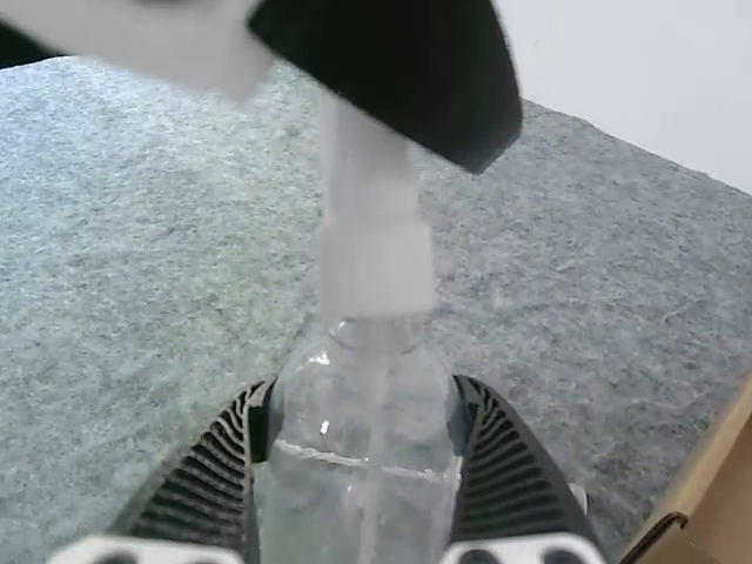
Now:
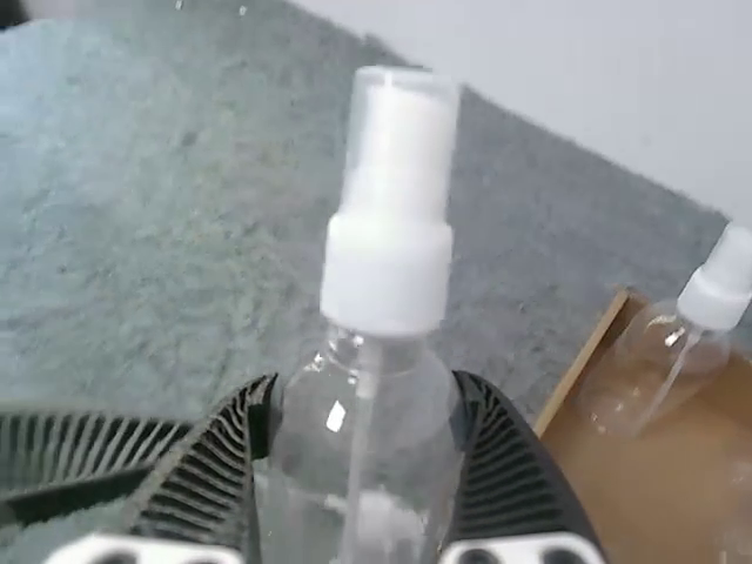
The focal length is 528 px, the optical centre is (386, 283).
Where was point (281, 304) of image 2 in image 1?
hidden
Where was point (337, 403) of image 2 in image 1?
moved
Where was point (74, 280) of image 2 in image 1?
[153, 231]
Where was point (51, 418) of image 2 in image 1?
moved
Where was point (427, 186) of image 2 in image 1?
moved
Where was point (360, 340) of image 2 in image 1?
moved
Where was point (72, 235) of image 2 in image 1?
[160, 194]
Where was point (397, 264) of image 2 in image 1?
moved
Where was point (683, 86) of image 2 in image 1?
out of view
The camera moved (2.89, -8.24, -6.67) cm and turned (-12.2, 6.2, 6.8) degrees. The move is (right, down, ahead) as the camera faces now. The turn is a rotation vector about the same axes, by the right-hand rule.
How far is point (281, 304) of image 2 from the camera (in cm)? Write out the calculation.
In image 1: hidden, so can't triangulate
Depth by eye: about 38.0 cm
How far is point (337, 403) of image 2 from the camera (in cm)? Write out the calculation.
In image 1: it moved, so can't triangulate
Depth by eye: about 11.3 cm
